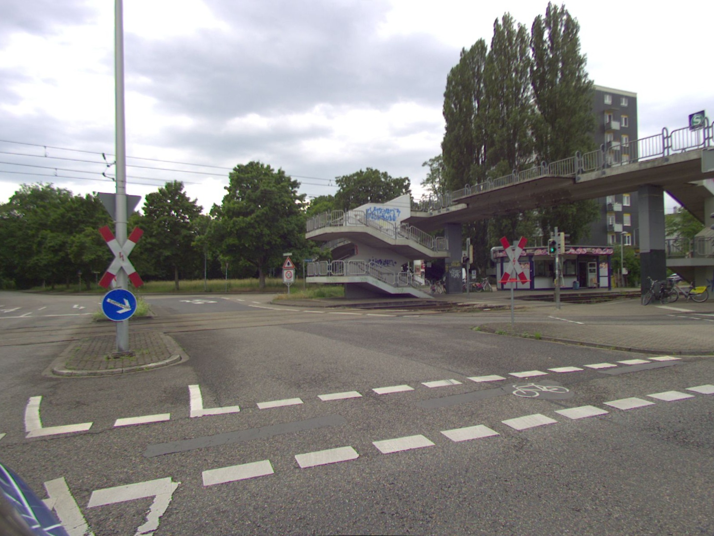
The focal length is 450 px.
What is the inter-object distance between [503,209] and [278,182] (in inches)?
1137

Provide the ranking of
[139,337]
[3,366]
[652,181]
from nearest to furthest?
[3,366] < [139,337] < [652,181]

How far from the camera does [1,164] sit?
16.7 metres

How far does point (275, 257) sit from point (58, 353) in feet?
123

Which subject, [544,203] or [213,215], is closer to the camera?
[544,203]

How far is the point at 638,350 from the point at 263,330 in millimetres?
9859

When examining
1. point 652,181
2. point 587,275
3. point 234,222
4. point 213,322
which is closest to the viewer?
point 213,322

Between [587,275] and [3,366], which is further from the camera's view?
[587,275]

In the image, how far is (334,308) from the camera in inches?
899

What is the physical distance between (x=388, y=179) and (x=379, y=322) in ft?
155

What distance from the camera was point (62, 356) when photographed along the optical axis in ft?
30.9

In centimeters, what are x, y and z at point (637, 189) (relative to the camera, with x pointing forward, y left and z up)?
(1941, -1247, 337)

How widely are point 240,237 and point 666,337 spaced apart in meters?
40.7

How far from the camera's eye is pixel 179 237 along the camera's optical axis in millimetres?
48907

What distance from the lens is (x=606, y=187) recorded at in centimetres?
2062

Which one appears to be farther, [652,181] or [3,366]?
[652,181]

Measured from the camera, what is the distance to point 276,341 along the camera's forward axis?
10569mm

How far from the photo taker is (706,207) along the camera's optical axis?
21.7 m

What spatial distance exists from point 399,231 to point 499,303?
8.75 meters

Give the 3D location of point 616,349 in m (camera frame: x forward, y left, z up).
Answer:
(8.10, -4.80, -1.46)

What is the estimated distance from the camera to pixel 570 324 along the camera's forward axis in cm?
1245

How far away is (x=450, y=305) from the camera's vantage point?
24458 millimetres

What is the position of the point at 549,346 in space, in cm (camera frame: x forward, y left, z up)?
(866, -379, -151)
